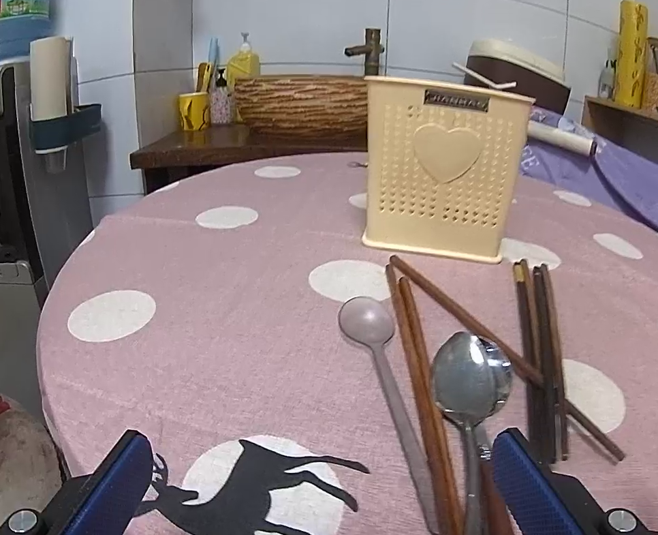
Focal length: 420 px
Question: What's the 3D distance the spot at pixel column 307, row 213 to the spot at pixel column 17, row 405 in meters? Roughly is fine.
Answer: 0.38

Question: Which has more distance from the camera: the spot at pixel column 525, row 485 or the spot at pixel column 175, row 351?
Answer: spot at pixel column 175, row 351

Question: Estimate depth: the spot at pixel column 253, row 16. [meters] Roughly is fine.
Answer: 1.10

